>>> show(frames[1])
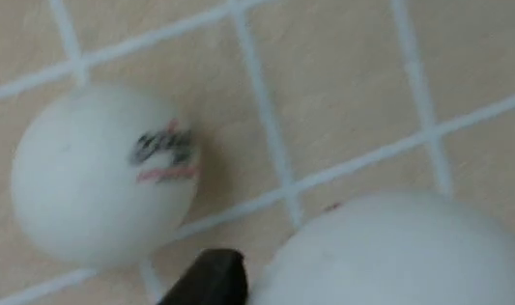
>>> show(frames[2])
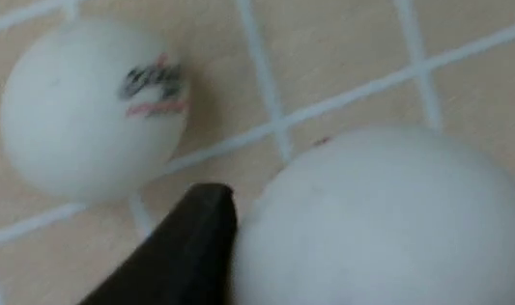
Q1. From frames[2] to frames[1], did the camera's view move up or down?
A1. up

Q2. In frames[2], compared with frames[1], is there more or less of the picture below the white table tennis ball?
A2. more

